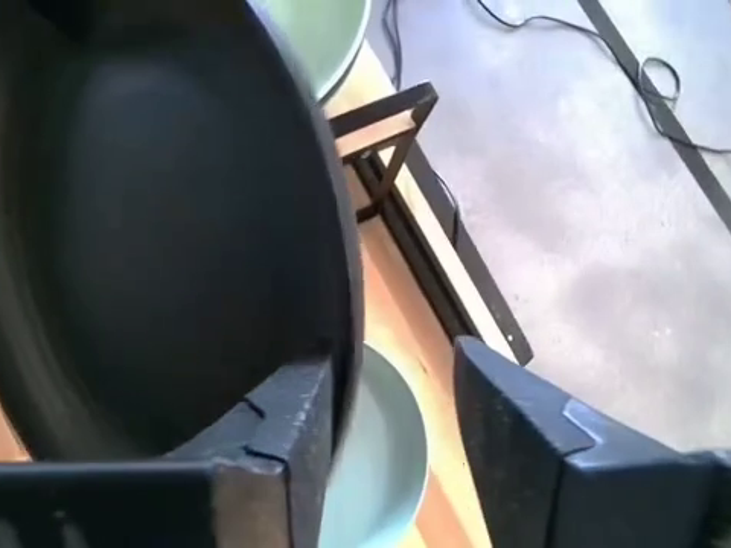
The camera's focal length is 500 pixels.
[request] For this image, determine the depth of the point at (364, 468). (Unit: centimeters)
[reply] ~38.5 cm
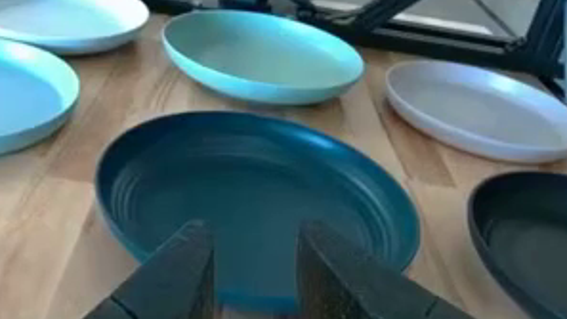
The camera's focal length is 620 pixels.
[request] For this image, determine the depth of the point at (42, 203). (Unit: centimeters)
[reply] ~37.3 cm
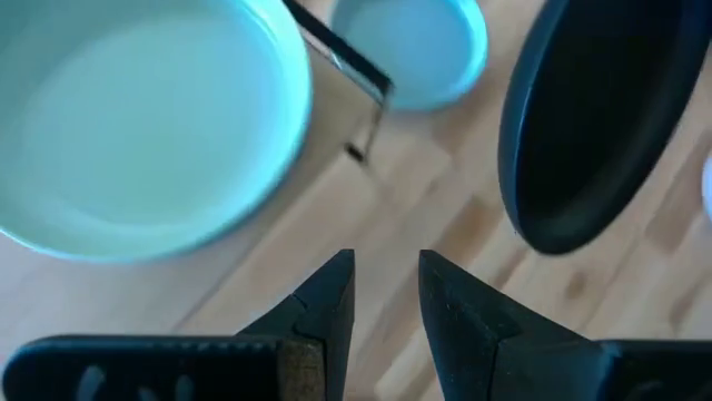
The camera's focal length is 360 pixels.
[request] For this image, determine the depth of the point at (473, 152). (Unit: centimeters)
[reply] ~41.3 cm
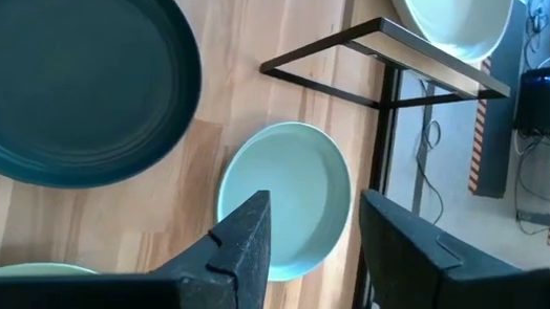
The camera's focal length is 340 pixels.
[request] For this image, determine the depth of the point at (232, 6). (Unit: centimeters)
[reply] ~36.9 cm
